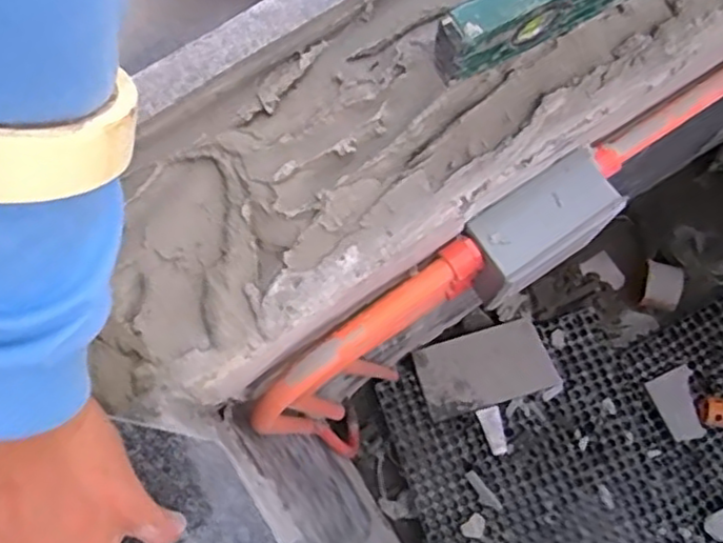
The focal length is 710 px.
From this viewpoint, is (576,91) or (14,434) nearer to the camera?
(14,434)

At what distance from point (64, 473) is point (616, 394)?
1352 mm

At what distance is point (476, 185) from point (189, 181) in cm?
19.6

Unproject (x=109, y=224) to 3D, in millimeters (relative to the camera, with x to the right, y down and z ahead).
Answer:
(-101, -19, 290)

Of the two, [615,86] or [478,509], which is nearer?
[615,86]

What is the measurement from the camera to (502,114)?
49.2 centimetres

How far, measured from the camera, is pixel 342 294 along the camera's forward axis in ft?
1.596

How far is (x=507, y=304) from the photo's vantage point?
151.3 centimetres

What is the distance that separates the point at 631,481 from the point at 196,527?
125.7 cm

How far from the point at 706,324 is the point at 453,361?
584 mm

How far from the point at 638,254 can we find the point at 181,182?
1330 millimetres

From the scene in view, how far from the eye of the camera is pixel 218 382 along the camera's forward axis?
0.481m

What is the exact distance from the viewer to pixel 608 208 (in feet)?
1.800

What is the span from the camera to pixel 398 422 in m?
1.497

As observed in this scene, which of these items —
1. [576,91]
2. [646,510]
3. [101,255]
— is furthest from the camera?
[646,510]

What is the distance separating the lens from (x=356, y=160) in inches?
19.49

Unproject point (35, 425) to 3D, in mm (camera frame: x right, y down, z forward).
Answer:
(-142, 67, 321)

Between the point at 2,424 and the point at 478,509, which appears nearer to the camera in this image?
the point at 2,424

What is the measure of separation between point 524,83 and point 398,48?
0.094 metres

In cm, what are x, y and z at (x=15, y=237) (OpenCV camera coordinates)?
(-12.1, -1.2, 25.5)

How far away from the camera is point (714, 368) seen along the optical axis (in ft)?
5.031

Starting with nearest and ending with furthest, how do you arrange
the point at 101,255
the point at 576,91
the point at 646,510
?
1. the point at 101,255
2. the point at 576,91
3. the point at 646,510

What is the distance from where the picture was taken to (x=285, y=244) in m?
0.477
